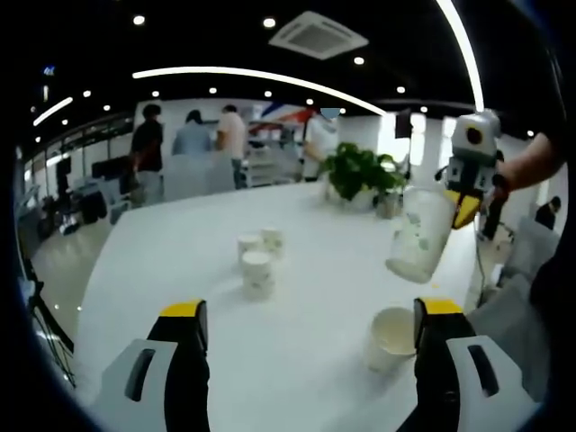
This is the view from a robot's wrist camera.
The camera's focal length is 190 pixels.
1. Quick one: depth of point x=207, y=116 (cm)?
roughly 394.9 cm
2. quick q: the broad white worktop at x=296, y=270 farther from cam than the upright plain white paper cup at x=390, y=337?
yes
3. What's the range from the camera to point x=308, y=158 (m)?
roughly 1.632 m
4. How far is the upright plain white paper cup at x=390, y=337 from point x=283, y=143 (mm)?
roughly 5428 mm
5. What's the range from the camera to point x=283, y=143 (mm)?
roughly 5045 mm
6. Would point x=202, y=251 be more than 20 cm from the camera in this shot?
yes
